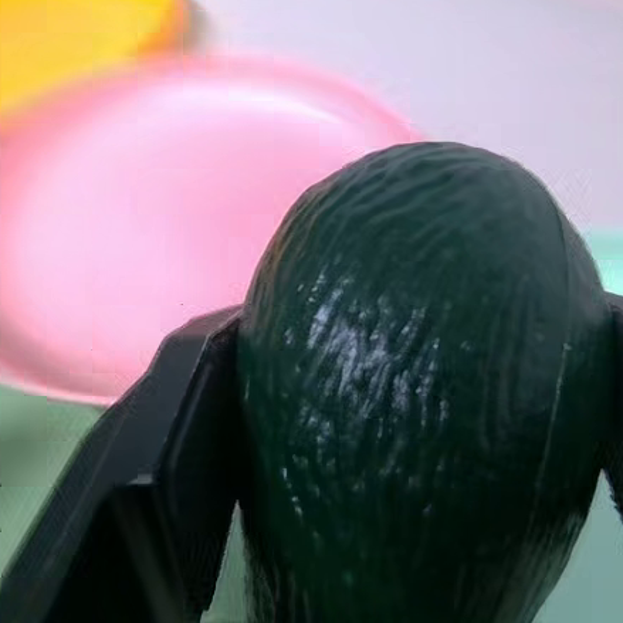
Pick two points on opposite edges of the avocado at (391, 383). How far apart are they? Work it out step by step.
Physical span ≈ 4.9 cm
Endpoints: (240, 383), (610, 383)
Apparent span = 610 - 240 = 370 px
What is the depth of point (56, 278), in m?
0.216
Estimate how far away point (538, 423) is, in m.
0.065
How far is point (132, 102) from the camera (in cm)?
27.2
